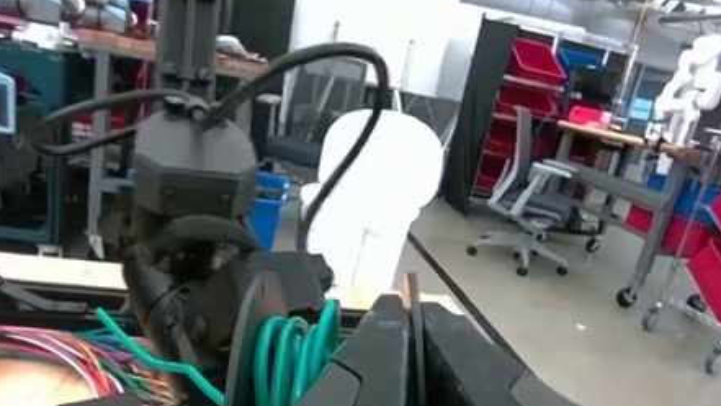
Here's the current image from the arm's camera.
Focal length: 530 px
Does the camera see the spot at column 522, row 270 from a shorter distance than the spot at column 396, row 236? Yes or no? No
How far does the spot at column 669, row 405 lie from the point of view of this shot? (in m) 2.14 m
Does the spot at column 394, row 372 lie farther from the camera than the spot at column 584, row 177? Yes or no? No
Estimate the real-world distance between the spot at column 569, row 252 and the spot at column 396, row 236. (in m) 2.56 m
